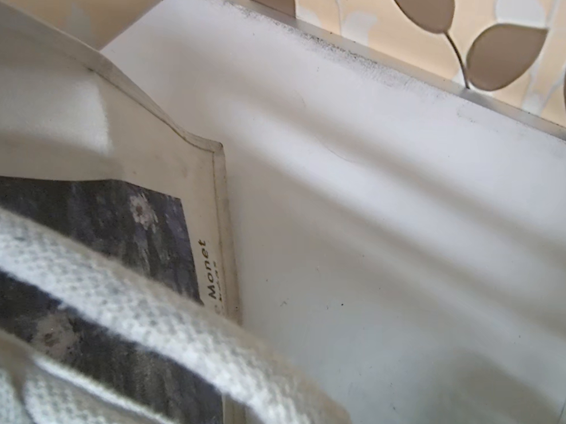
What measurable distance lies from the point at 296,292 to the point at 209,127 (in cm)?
23.4

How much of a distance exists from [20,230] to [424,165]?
15.12 inches

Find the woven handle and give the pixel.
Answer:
(135,334)

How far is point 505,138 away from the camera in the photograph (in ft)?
1.34

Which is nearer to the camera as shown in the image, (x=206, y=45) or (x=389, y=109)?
(x=389, y=109)

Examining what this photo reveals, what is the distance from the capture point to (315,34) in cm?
57.4

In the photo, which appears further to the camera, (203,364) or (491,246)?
(491,246)

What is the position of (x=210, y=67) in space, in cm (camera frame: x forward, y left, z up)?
(55.4, 9.1, 18.0)

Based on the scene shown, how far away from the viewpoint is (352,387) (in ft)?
1.02

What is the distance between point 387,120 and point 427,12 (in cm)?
12.7

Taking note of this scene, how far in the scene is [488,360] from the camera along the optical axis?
0.979 feet

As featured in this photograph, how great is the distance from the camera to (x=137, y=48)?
0.60 meters

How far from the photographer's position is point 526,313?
1.017ft

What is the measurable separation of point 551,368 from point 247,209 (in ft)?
1.05

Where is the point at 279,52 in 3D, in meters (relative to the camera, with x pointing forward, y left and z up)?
(0.545, -0.002, 0.201)

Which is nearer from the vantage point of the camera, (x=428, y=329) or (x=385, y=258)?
(x=428, y=329)

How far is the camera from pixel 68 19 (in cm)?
63.6

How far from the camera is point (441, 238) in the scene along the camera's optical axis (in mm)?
363
